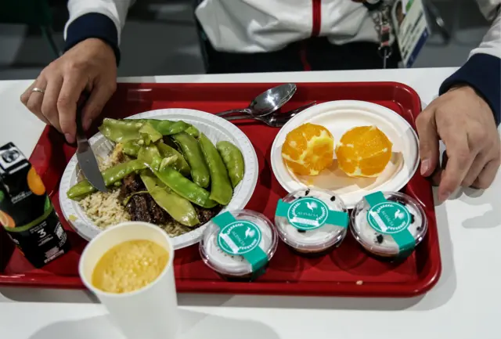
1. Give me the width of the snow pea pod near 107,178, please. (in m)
0.018
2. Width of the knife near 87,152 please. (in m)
0.020
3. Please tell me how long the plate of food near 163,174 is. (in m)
0.230
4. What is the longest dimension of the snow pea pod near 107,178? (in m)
0.096
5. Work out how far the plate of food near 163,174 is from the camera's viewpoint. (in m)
0.852
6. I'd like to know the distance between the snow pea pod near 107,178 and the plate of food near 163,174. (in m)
0.067
